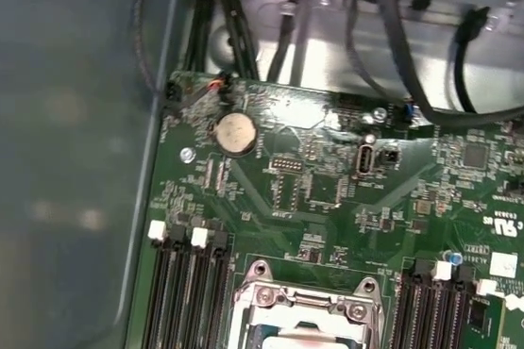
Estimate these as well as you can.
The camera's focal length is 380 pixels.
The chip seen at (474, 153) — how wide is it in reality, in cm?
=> Approximately 1.2 cm.
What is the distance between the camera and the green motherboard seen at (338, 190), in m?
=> Around 0.192 m.
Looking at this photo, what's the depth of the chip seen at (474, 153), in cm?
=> Its depth is about 19.2 cm.
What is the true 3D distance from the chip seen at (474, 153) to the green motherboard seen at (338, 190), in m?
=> I get 0.073 m.
